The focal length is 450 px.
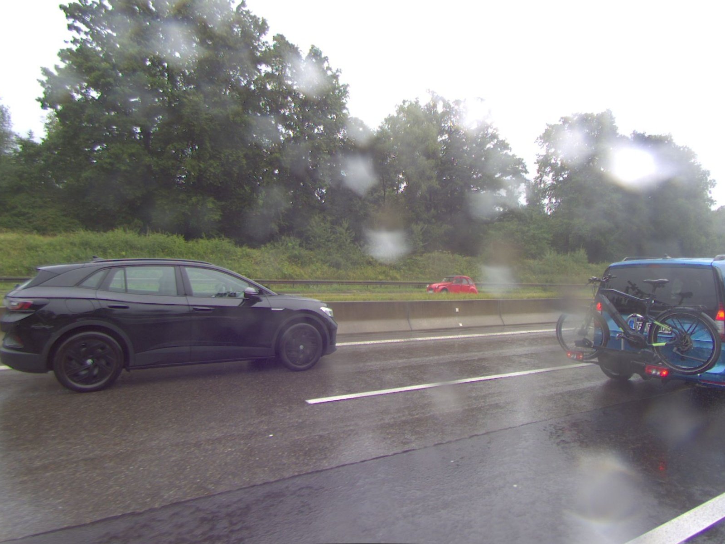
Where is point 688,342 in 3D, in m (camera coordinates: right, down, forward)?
(3.46, 0.72, 4.68)

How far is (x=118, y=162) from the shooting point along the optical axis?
121ft

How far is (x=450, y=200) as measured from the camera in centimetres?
5994

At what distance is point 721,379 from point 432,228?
5218 cm

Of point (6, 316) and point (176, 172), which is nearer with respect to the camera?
point (6, 316)

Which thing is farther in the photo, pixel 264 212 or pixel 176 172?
pixel 264 212

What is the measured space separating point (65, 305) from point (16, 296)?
475mm

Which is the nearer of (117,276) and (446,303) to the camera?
(117,276)

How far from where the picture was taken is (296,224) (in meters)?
49.5

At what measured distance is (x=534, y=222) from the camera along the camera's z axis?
73350 mm

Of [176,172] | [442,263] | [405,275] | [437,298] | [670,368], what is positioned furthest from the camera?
[442,263]

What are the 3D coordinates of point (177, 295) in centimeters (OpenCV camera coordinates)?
(-249, 31, 605)

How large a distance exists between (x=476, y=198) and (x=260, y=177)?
26.5m

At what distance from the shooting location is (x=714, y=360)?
448 cm

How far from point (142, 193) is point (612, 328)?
144ft

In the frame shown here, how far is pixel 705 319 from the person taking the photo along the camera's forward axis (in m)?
4.84

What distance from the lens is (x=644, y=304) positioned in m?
4.93

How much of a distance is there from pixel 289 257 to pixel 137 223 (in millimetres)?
13885

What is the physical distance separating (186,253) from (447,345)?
27.2 m

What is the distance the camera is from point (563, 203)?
71.3 meters

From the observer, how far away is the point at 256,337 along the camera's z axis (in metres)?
6.50

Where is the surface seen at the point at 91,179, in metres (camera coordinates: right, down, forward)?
(-23.97, -7.88, 39.99)

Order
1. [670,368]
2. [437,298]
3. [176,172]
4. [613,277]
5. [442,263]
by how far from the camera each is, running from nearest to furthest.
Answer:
[670,368] < [613,277] < [437,298] < [176,172] < [442,263]
